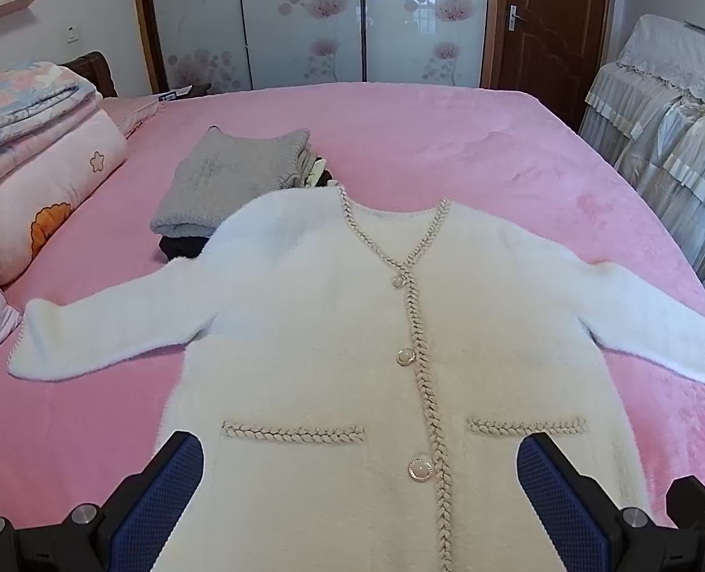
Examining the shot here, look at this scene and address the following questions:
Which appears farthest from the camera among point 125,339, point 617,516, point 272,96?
point 272,96

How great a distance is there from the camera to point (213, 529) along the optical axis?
0.281 meters

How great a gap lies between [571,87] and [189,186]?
3077 millimetres

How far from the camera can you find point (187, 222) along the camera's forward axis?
561 millimetres

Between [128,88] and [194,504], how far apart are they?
243.0 cm

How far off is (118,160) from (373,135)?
78.7 cm

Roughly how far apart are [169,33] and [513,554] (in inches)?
111.17

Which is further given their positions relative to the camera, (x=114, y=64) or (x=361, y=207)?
(x=114, y=64)

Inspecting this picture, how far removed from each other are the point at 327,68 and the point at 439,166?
1639 millimetres

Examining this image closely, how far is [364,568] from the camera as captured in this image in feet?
0.843

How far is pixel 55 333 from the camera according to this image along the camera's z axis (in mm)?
458

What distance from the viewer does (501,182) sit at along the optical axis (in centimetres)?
74.9

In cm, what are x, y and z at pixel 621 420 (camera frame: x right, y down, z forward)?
(32.1, 15.0, 33.9)

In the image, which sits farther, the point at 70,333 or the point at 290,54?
the point at 290,54

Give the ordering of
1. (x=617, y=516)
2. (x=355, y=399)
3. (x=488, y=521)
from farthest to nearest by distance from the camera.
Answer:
(x=355, y=399) → (x=488, y=521) → (x=617, y=516)

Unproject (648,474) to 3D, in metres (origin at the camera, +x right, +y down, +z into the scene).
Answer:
(0.343, 0.203, 0.286)

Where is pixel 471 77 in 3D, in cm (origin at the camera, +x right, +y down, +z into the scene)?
(71.2, -129.6, 195.0)

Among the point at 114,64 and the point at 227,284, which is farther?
the point at 114,64

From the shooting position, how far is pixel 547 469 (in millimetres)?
85

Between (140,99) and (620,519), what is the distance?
6.291 ft

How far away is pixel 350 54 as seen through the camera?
1932mm

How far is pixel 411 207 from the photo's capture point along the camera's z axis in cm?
67.5

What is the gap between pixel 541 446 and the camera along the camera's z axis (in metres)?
0.094
